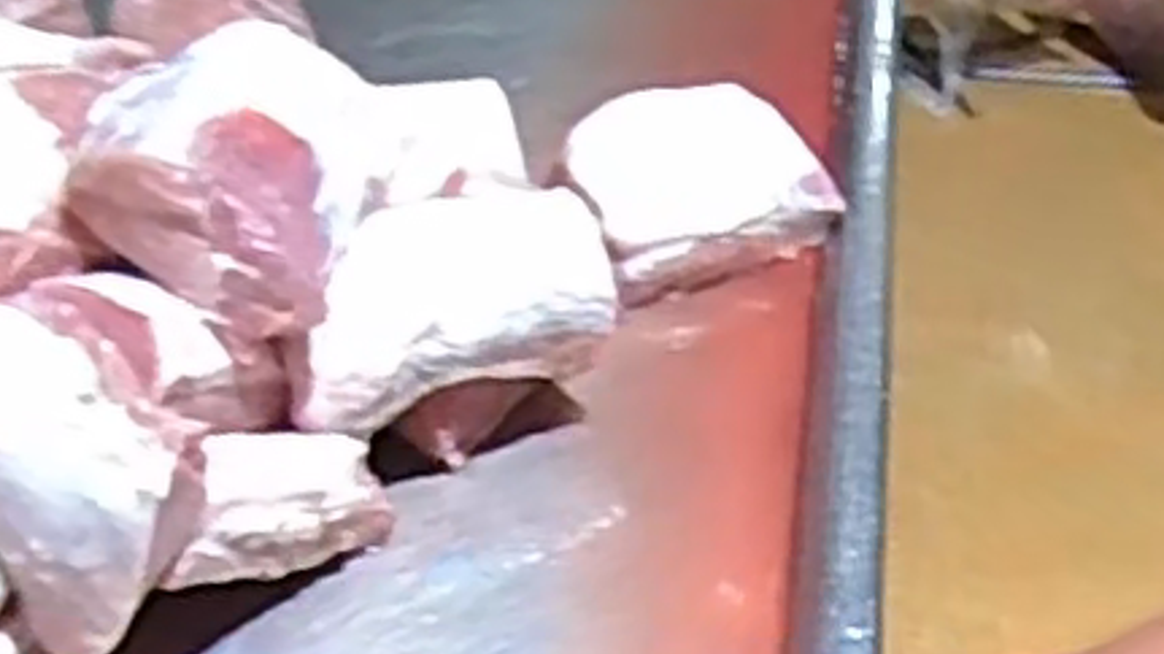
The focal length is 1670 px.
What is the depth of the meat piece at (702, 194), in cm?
101.8
